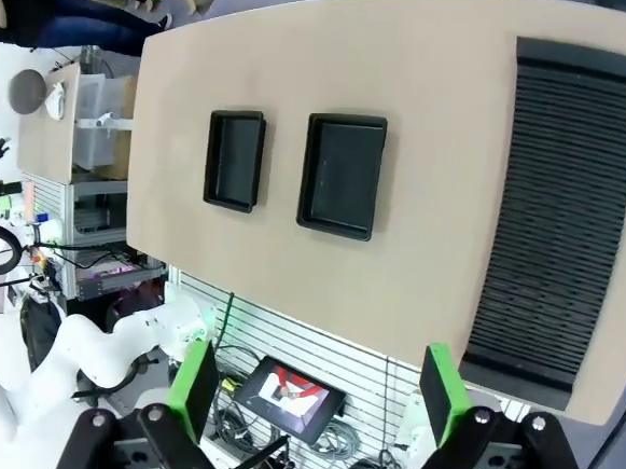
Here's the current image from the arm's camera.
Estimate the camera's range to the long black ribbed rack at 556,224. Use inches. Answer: Around 17.2 in.
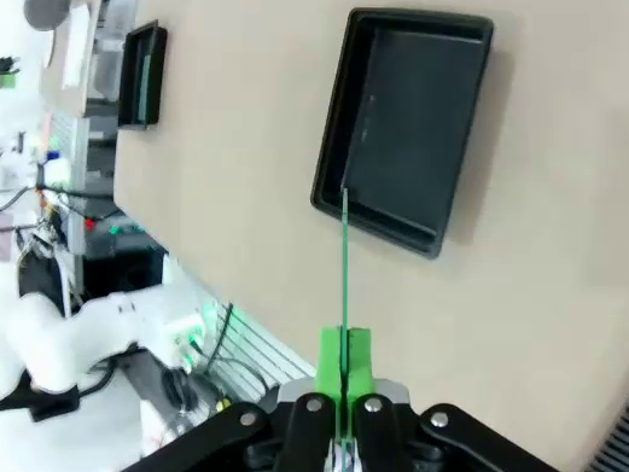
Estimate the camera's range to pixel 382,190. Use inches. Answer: Around 15.2 in.
